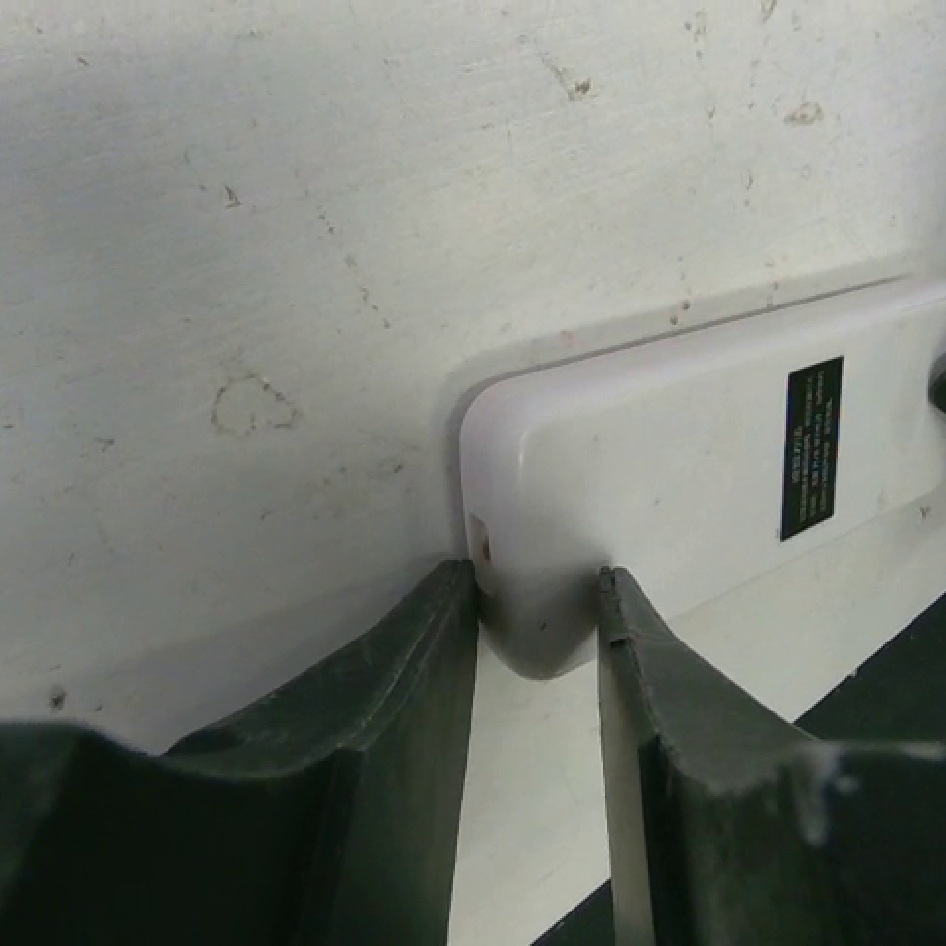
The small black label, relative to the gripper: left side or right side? right
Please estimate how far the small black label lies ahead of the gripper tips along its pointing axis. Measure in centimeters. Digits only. 4.2
